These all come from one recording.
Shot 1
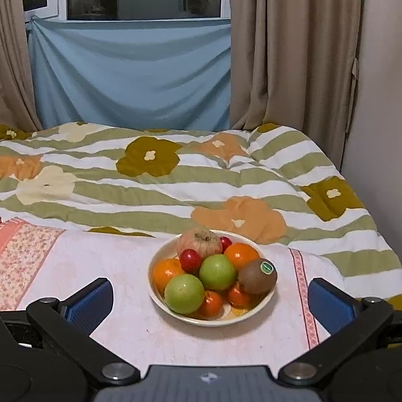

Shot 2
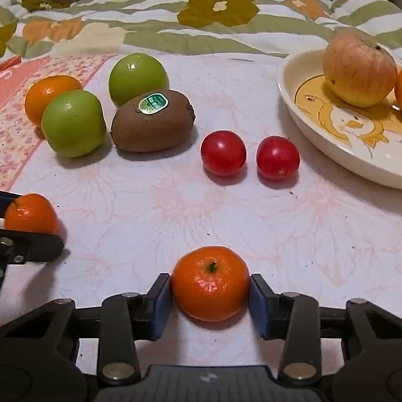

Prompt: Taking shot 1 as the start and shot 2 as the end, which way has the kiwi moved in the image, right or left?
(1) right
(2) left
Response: (2)

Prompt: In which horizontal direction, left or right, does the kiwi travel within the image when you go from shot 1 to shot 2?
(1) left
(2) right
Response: (1)

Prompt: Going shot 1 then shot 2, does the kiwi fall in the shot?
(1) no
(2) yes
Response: (1)

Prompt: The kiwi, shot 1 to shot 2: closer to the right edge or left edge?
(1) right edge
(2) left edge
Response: (2)

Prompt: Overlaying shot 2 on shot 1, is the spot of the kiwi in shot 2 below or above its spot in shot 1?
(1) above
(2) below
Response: (1)

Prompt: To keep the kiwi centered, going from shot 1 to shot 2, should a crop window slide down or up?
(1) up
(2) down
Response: (1)

